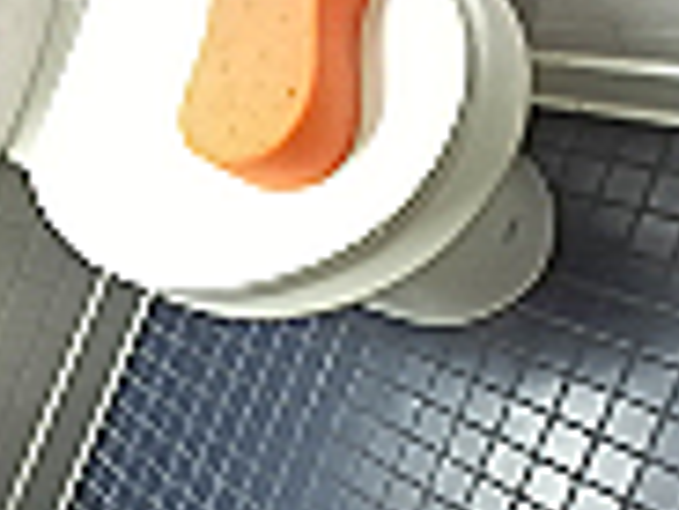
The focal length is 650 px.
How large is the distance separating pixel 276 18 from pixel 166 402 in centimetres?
85.1

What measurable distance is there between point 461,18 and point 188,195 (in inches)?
9.97

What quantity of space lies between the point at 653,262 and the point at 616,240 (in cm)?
4.9

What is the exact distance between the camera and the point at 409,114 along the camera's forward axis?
0.444m

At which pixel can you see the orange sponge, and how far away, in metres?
(284, 40), 0.430 metres

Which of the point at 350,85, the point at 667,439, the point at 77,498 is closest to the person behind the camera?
the point at 350,85

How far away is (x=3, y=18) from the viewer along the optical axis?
72.1cm

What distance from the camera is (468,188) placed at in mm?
460

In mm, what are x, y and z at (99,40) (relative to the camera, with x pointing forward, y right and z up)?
(655, -248, 221)

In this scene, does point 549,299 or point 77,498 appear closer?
point 549,299

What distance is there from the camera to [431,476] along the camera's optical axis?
2.752 ft

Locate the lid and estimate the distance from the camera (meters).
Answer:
[173, 188], 0.551 meters

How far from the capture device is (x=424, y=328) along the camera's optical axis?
2.959ft

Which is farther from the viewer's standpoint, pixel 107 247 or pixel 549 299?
pixel 549 299

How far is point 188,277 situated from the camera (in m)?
0.511

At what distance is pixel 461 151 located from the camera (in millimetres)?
446

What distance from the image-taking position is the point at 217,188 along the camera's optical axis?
52.2cm

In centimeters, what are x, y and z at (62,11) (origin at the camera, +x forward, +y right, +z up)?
(78.0, -34.1, 30.0)

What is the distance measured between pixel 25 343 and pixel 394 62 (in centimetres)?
87.1
